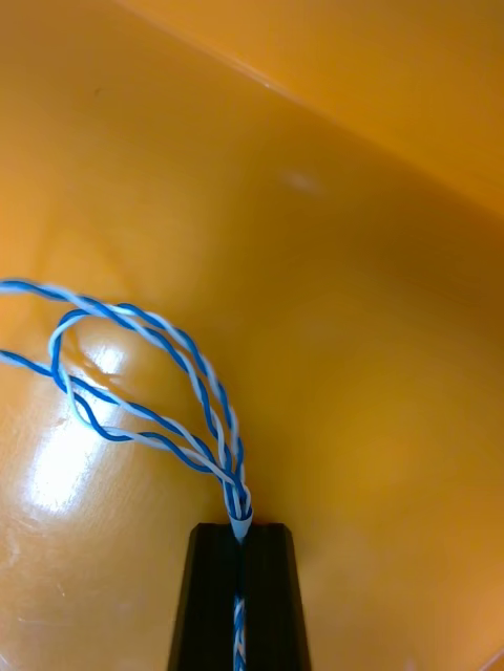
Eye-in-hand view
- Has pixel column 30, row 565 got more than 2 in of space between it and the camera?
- yes
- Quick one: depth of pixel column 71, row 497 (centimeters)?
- 9.9 cm or so.
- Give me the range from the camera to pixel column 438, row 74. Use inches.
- Somewhere near 2.7 in.
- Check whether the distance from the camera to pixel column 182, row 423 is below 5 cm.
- no
